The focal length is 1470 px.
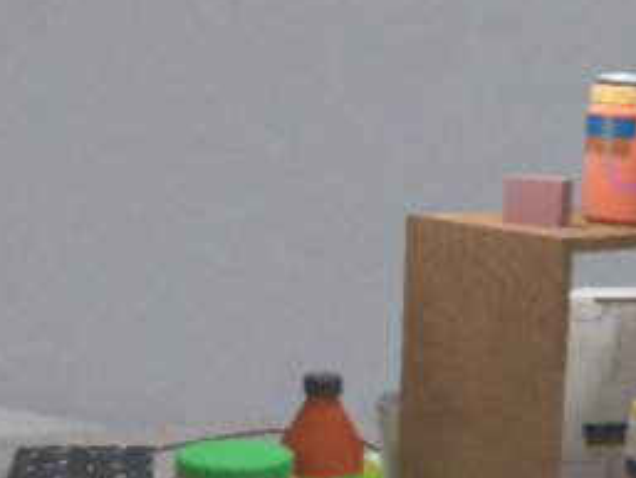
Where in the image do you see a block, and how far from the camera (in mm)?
(538, 201), 1149 mm

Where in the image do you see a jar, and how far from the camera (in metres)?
[632, 157], 1.166 metres

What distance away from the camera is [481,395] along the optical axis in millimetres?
1149

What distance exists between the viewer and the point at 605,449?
147.2 centimetres

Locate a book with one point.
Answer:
[77,476]

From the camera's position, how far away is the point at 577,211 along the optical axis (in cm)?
129.7

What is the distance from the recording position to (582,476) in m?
1.470
